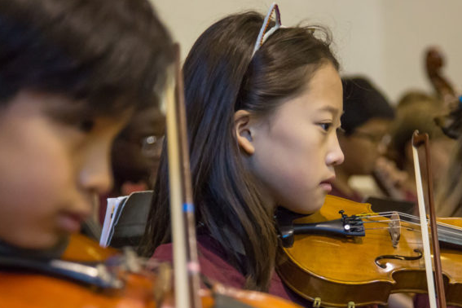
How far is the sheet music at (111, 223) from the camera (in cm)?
126.3
